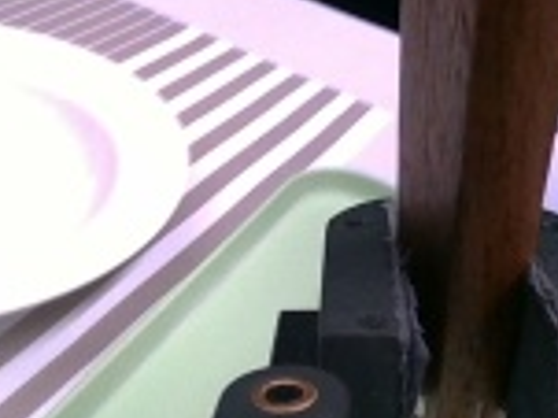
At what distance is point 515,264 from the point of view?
0.273 ft

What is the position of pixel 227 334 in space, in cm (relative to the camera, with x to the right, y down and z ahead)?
(-1.9, 5.0, 32.0)

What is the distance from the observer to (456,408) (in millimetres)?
94

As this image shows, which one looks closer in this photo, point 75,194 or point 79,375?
point 79,375

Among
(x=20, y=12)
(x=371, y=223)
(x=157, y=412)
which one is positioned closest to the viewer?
(x=371, y=223)

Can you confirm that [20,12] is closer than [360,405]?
No

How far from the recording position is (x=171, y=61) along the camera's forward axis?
496 millimetres

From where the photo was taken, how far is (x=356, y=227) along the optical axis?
11.1cm

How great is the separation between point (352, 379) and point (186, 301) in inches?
9.81

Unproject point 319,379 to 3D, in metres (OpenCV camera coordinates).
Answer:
(0.004, 0.015, 0.073)

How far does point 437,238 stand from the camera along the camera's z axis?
0.285 feet

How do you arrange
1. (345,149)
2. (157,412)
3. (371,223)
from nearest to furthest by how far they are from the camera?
(371,223), (157,412), (345,149)

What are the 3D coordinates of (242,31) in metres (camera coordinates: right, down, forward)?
(-0.023, -0.118, 0.543)

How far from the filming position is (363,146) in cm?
45.2

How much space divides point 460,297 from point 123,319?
0.253 metres

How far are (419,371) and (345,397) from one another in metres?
0.017

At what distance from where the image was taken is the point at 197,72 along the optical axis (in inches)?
19.31

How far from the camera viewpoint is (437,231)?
87mm

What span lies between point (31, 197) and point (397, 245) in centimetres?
28.7

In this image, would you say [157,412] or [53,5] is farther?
[53,5]

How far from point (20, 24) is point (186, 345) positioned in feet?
0.907

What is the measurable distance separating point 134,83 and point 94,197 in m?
0.075

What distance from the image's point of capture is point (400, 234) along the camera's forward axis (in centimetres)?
10.4
